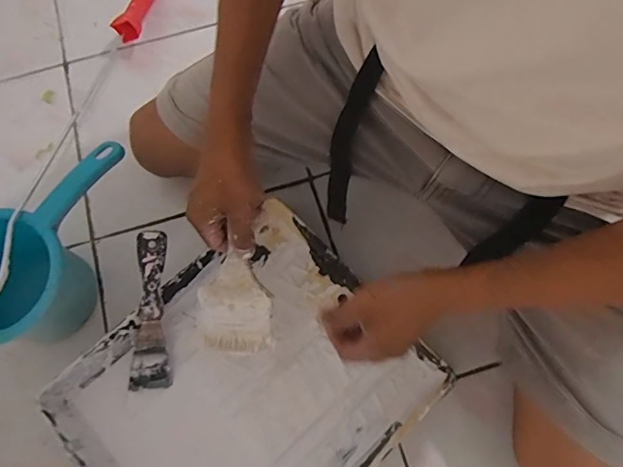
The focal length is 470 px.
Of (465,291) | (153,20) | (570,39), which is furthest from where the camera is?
(153,20)

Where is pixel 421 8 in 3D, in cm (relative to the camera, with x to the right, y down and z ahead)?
(6.3, -12.9, 27.1)

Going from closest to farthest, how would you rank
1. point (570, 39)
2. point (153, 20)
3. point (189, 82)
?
point (570, 39)
point (189, 82)
point (153, 20)

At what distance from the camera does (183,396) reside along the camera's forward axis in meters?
0.54

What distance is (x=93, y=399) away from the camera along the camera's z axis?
1.762ft

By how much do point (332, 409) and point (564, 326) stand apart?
0.850 ft

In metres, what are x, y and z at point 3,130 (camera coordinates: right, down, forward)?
(-0.441, -0.148, 0.678)

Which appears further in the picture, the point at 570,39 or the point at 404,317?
the point at 404,317

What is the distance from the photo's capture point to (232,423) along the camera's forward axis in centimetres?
52.6

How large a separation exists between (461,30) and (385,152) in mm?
197

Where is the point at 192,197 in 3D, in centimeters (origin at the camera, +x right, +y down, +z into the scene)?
(-10.3, -3.1, 41.0)

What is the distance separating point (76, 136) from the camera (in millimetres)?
680

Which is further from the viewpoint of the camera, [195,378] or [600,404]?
[195,378]

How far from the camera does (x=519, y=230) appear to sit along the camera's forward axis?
1.271ft

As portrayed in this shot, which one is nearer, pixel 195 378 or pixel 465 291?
pixel 465 291

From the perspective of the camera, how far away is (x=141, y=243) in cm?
50.4

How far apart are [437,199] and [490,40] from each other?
0.613 ft

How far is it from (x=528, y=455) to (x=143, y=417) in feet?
1.33

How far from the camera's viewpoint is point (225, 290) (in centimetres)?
46.3

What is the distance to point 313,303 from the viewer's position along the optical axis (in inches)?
22.01

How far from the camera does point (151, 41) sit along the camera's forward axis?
737mm

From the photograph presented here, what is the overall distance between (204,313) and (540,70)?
357 mm

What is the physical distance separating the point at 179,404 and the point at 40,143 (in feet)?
1.40
